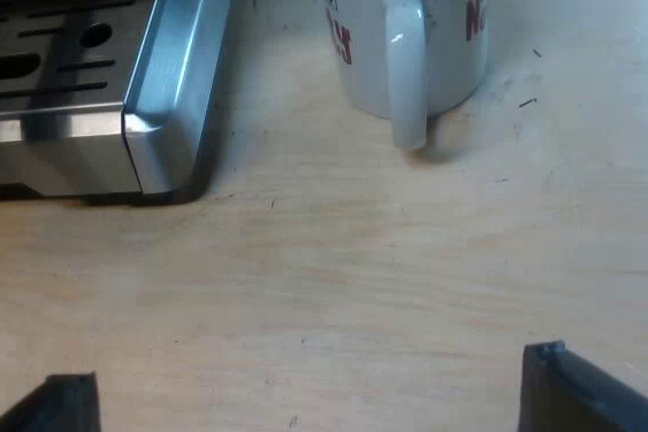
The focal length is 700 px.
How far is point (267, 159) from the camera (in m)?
0.380
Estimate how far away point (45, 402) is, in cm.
9.3
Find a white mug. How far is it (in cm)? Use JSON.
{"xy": [404, 32], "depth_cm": 29.6}
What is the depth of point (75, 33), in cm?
38.3
